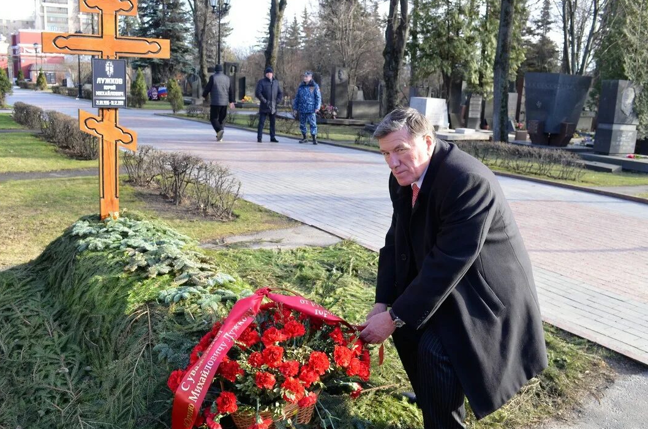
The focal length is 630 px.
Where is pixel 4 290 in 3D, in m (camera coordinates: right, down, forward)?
(-2.31, 0.55, 4.48)

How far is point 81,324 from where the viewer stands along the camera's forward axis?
150 inches

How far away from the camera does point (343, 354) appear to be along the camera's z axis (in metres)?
2.59

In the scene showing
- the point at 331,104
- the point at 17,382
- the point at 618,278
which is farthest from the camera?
the point at 331,104

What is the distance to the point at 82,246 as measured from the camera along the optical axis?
4.26 meters

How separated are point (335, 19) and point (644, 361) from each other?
1205 inches

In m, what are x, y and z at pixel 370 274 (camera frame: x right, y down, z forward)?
(0.41, 0.54, 5.57)

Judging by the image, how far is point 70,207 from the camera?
777cm

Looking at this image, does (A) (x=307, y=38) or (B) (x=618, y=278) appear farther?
(A) (x=307, y=38)

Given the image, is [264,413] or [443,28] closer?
[264,413]

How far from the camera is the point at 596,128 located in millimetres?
17386

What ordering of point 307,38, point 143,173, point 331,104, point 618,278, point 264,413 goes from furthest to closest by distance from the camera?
point 307,38 > point 331,104 > point 143,173 > point 618,278 > point 264,413

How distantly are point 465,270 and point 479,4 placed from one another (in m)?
29.4

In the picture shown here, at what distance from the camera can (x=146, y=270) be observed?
376 centimetres

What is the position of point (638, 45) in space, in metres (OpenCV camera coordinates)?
(8.34, -4.48, 16.86)

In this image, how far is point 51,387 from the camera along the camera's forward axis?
3.35 m

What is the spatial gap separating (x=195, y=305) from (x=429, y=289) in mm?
1434

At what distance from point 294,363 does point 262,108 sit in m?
14.9

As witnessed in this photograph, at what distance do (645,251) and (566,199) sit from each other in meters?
3.45

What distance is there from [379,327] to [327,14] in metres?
39.7

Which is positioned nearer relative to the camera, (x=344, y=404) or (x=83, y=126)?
(x=344, y=404)

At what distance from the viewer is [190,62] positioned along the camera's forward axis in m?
50.6

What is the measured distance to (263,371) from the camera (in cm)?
247
